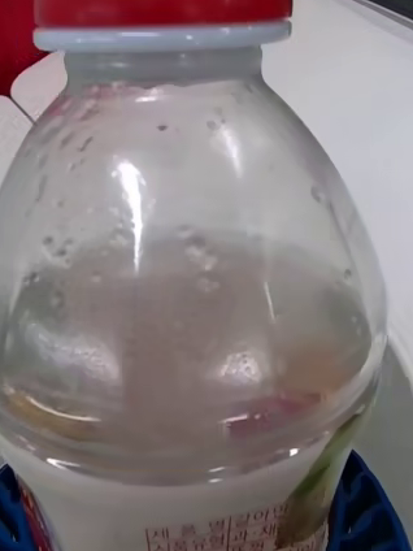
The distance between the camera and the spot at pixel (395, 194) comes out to 534 mm.
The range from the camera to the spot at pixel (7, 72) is 720 mm.
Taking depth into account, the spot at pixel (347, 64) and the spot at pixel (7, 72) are 467 mm apart.
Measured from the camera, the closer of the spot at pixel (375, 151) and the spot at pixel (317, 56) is the spot at pixel (375, 151).
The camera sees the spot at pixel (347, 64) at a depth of 643 mm.
